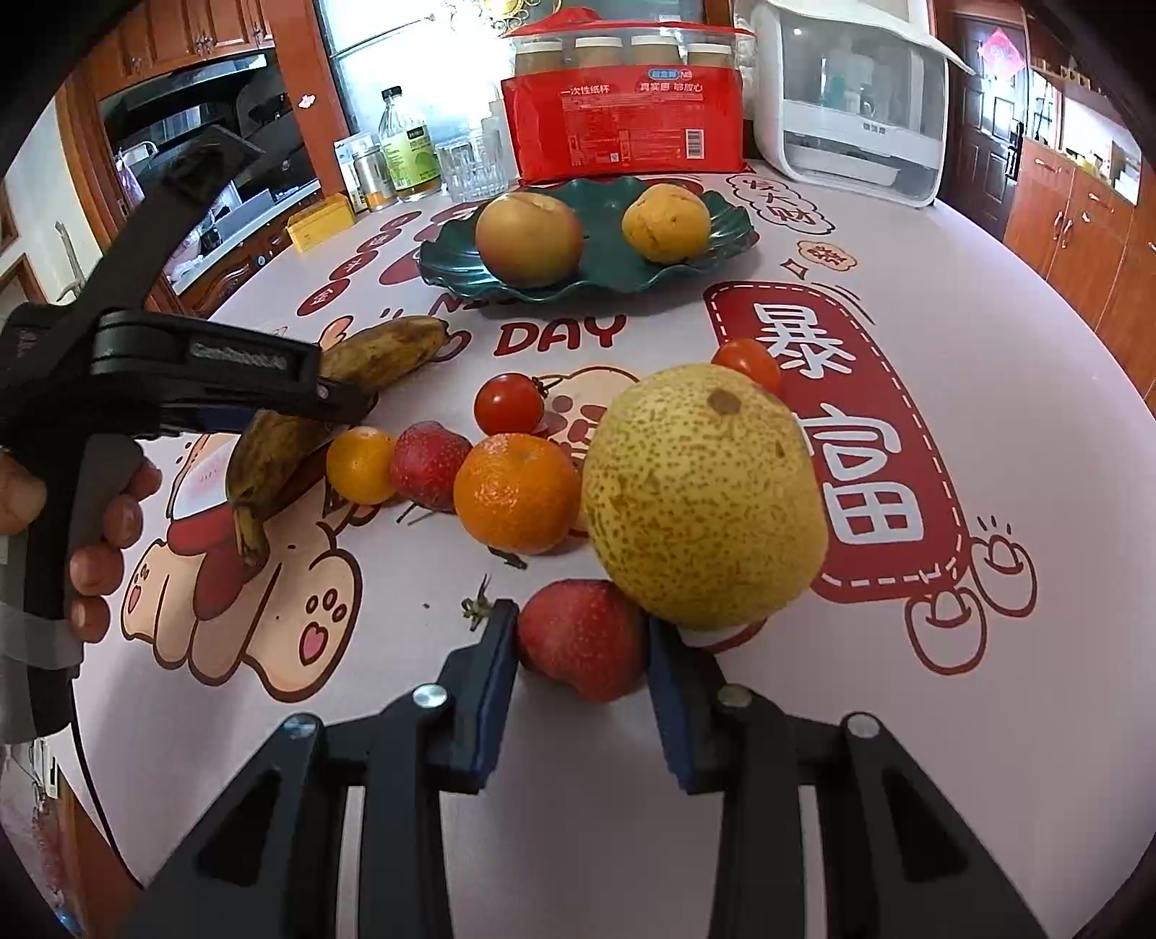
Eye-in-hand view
the pear camera distance ... 0.077 metres
width of the red fruit ... 0.032 metres
